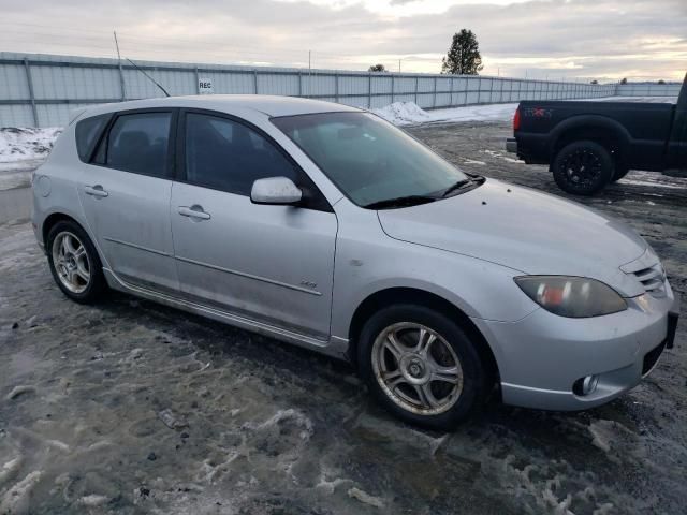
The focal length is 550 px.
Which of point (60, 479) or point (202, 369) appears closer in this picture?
point (60, 479)

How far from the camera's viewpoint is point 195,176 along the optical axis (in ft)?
11.9

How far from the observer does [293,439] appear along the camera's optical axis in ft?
9.34

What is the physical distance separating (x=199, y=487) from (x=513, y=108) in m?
44.8

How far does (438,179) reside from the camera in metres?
3.65

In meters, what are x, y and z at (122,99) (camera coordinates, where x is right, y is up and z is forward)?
(-8.12, 5.83, 20.08)

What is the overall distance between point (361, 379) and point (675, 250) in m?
4.36

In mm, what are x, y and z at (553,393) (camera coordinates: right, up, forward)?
(992, -642, 2576)

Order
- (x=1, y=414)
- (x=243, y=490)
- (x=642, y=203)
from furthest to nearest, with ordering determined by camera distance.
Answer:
(x=642, y=203)
(x=1, y=414)
(x=243, y=490)

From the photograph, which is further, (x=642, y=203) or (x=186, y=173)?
(x=642, y=203)

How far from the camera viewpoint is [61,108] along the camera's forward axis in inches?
720

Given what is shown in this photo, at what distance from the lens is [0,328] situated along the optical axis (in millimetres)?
4141

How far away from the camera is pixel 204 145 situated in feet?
12.0

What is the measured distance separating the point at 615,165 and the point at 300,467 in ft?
25.7

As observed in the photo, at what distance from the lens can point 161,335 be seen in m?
4.04

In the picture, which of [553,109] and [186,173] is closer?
[186,173]

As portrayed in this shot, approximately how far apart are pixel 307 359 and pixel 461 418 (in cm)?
124

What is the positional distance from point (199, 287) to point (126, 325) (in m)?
0.97

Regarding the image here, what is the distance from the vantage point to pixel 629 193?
906cm

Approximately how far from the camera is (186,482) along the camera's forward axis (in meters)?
2.53

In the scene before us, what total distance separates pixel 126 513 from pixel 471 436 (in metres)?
1.71

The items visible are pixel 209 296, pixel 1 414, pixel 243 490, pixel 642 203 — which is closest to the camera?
pixel 243 490

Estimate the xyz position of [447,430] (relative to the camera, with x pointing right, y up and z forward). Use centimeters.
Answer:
(55, -92, 288)
